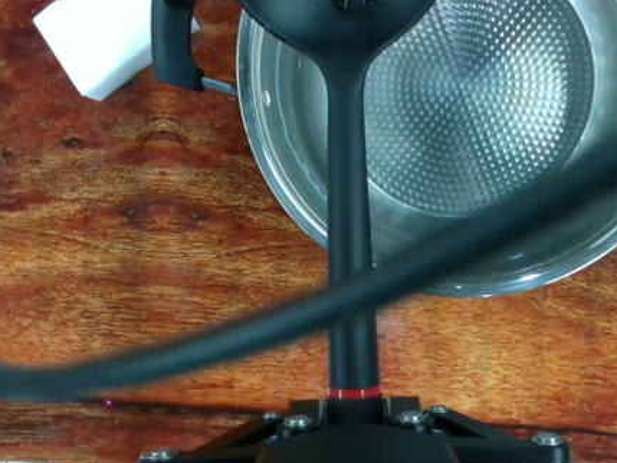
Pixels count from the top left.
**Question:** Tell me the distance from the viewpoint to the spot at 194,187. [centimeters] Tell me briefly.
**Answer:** The spot at 194,187 appears at a camera distance of 52.9cm.

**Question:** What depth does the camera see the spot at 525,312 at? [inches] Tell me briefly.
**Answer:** The spot at 525,312 sits 19.2in from the camera.

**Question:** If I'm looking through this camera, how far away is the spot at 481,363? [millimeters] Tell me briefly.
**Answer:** The range from the camera to the spot at 481,363 is 497mm.

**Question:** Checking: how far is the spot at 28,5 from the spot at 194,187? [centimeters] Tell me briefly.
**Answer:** Straight-line distance, the spot at 28,5 to the spot at 194,187: 19.8cm.

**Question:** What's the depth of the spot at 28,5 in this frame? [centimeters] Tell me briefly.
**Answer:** The spot at 28,5 sits 54.3cm from the camera.

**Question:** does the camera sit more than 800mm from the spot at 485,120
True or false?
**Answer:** False

